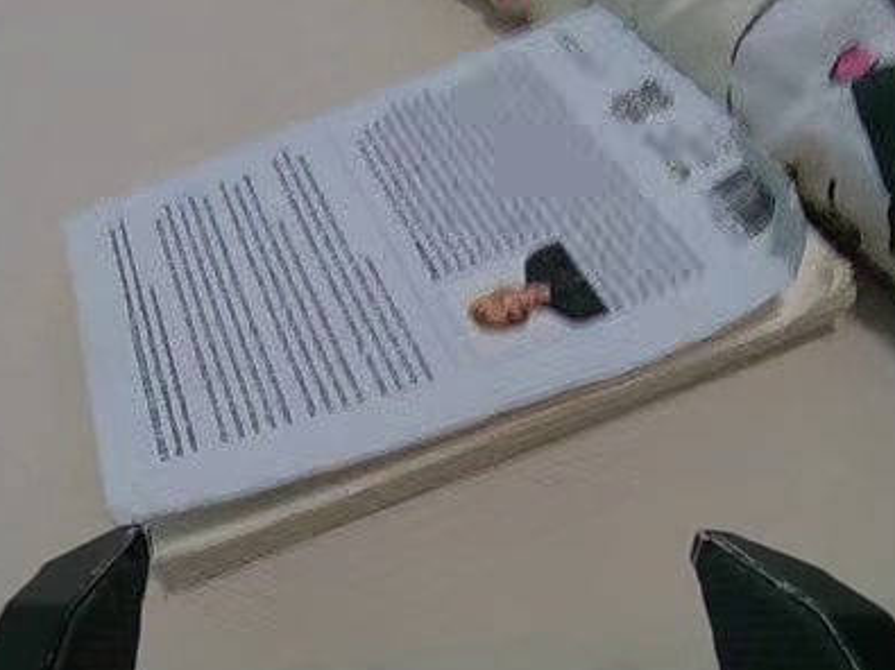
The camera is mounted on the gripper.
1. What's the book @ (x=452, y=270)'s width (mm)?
My estimate is 203 millimeters.
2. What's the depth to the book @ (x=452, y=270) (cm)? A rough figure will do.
It's 27 centimeters away.
